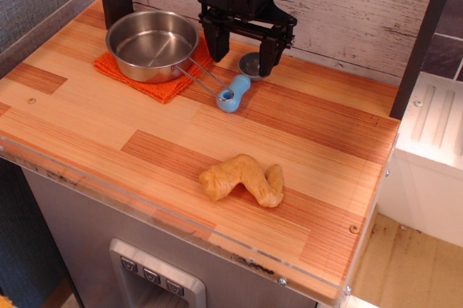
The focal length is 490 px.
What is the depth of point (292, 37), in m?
0.46
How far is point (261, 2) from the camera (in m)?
0.46
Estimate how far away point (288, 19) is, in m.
0.45
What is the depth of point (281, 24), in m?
0.45
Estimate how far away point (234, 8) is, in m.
0.46
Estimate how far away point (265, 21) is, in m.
0.45
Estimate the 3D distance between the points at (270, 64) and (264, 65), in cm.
0.7
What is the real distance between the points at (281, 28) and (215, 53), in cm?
7.9
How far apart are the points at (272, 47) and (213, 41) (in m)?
0.07
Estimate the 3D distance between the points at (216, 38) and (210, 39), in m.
0.006
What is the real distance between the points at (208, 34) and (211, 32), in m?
0.006
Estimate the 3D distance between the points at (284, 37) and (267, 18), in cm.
2.5
